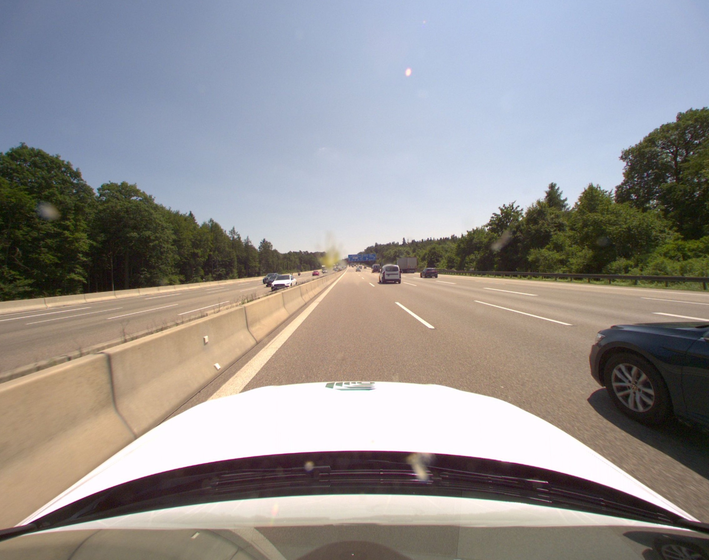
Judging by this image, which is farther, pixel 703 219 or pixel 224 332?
pixel 703 219

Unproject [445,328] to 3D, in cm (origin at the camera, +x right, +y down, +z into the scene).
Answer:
(227, 118, 767)

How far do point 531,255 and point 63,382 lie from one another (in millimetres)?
47151

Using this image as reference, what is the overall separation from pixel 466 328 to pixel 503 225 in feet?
176

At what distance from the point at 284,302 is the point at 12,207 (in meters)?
56.6

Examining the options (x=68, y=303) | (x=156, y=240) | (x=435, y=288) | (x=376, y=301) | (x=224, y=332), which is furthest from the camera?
(x=156, y=240)

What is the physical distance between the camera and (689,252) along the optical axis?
2666 cm

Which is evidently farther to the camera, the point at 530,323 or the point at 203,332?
the point at 530,323

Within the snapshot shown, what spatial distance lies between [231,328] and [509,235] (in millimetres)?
48876

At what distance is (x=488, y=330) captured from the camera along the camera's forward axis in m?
7.35

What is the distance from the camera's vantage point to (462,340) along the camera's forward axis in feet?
21.1

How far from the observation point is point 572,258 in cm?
3411

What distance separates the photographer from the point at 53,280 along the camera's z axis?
164ft

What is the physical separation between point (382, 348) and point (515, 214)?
2367 inches

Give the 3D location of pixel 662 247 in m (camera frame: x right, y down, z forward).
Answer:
(28.63, -3.00, 28.88)

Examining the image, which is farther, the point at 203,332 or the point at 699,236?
the point at 699,236

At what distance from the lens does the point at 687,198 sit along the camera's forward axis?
36.8 m

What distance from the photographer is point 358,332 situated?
7.24 metres

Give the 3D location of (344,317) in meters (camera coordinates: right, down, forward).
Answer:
(-0.31, 1.14, 9.48)

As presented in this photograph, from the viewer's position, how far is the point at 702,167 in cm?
3239

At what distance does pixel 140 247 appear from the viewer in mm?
56078

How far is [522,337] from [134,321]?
14.3 metres

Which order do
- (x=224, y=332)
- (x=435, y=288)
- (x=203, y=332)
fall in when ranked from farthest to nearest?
(x=435, y=288) → (x=224, y=332) → (x=203, y=332)
